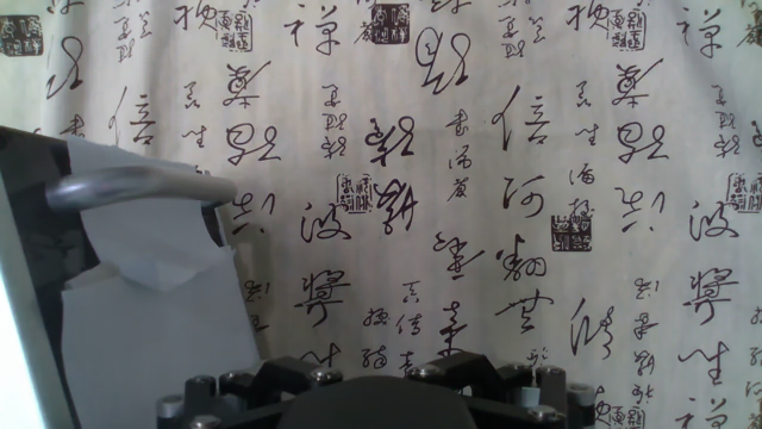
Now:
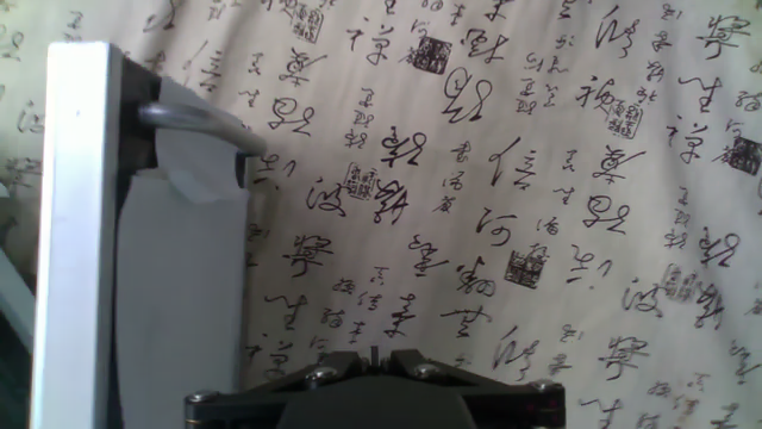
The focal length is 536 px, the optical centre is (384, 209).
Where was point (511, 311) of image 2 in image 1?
[572, 284]
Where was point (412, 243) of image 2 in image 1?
[436, 244]
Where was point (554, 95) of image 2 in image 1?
[541, 27]
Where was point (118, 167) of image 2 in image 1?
[34, 286]
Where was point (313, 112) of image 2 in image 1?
[276, 131]
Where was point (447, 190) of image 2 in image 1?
[456, 171]
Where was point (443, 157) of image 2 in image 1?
[440, 136]
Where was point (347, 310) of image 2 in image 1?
[387, 343]
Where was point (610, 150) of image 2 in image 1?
[622, 70]
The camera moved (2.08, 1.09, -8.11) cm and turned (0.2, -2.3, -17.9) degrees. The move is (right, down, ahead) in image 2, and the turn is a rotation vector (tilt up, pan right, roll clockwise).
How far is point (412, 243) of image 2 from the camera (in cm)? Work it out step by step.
In image 1: (436, 244)
Lens distortion: small
With the camera's turn undone = (436, 244) rotated by (-0.2, 2.3, 17.9) degrees = (444, 264)
Disparity in x = 444 - 412 = 32 px
Pixels from centre = 444 - 384 = 60 px
Depth = (focal length × move right - pixels from centre × move ahead) / disparity = (536 × 2.08 - 60 × (-8.11)) / 32 = (1114.88 - (-486.6)) / 32 = 1601.48 / 32 = 50.0 cm
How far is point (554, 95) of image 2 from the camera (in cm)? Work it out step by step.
In image 1: (541, 27)
Lens distortion: small
With the camera's turn undone = (541, 27) rotated by (-0.2, 2.3, 17.9) degrees = (613, 88)
Disparity in x = 613 - 554 = 59 px
Pixels from centre = 613 - 384 = 229 px
Depth = (focal length × move right - pixels from centre × move ahead) / disparity = (536 × 2.08 - 229 × (-8.11)) / 59 = (1114.88 - (-1857.19)) / 59 = 2972.07 / 59 = 50.4 cm
